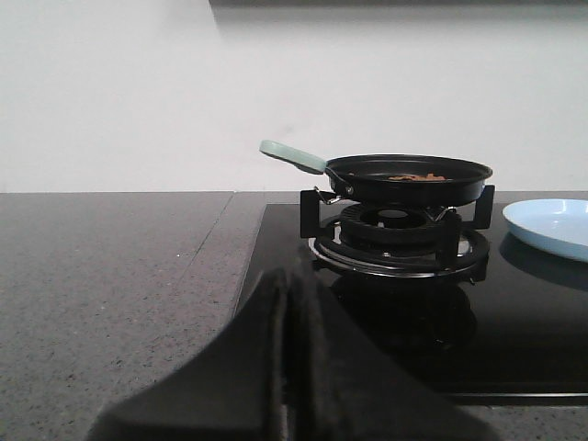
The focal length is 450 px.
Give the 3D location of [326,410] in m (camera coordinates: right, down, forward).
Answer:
(0.005, 0.030, 0.066)

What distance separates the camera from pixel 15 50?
696 mm

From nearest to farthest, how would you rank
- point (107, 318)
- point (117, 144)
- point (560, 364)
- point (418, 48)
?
point (560, 364)
point (107, 318)
point (418, 48)
point (117, 144)

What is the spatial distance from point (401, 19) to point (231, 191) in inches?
14.93

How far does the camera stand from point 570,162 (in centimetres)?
73.6

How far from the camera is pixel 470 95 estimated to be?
2.329 feet

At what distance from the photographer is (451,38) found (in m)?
0.687

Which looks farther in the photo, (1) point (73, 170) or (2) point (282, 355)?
(1) point (73, 170)

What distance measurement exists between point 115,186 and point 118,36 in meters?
0.237

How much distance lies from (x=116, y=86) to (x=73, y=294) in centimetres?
42.0

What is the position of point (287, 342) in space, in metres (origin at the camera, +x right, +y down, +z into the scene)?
(-0.002, 0.032, 0.101)

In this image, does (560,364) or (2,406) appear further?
(560,364)

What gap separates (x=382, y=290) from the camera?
0.383 meters

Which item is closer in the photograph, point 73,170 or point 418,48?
point 418,48

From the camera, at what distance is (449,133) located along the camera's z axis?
2.384 feet

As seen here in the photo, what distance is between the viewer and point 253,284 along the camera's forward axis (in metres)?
0.402

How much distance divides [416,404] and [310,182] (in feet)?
2.273

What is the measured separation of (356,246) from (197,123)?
396 mm

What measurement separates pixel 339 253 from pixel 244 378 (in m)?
0.368

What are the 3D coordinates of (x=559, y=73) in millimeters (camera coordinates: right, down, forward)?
(407, -196, 699)

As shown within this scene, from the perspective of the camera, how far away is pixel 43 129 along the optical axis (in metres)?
0.731

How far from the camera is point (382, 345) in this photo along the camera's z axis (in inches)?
11.99

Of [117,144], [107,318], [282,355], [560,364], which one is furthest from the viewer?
[117,144]
